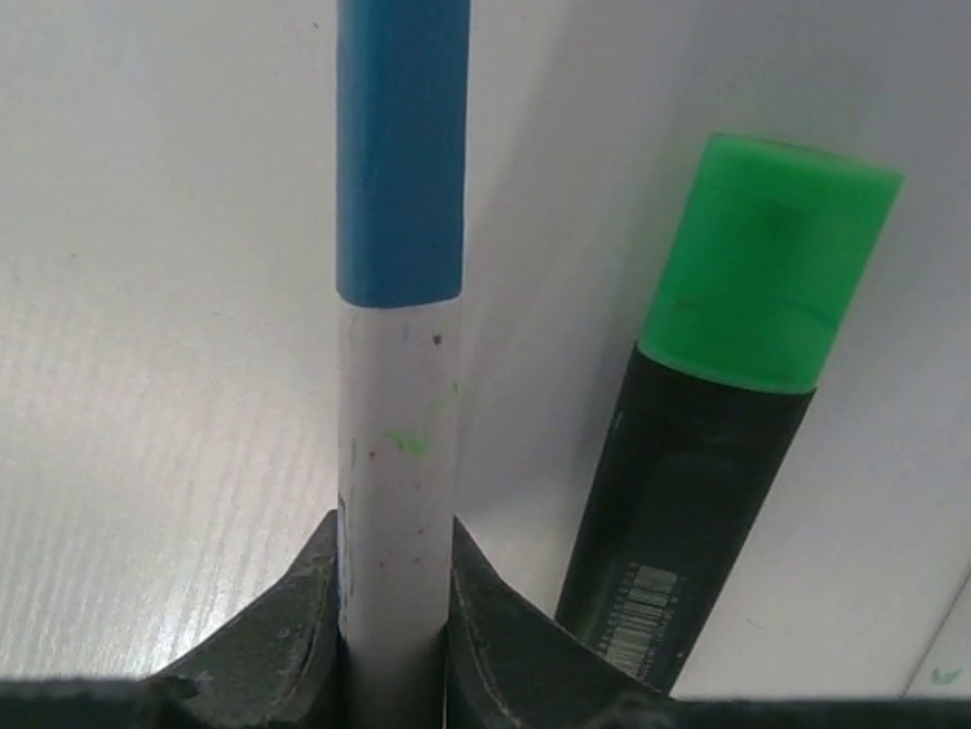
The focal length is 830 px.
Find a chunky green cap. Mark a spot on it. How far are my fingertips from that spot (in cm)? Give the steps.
Where the fingertips would meet: pixel (393, 521), depth ≈ 14.9 cm
Chunky green cap: pixel (785, 212), depth ≈ 11.1 cm
Forward = object depth - fingertip depth = 11.1 - 14.9 = -3.8 cm
Right of the fingertips ≈ 5.4 cm
Down from the fingertips ≈ -4.6 cm
Distance = √(forward² + right² + down²) = √((-3.8)² + 5.4² + (-4.6)²) = 8.0 cm
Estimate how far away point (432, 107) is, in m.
0.074
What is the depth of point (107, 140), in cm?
13.5
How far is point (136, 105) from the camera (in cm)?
13.2
